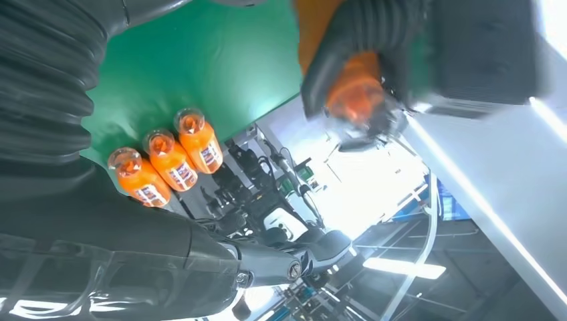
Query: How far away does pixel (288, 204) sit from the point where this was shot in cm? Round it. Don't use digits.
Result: One hundred seventy-five centimetres
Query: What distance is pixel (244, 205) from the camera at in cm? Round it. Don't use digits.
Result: One hundred seventy-four centimetres
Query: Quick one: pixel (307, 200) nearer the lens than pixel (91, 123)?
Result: No
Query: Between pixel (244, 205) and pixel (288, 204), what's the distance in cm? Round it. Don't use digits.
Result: Twenty-seven centimetres
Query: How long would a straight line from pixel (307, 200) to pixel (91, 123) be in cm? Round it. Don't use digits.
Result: One hundred forty centimetres
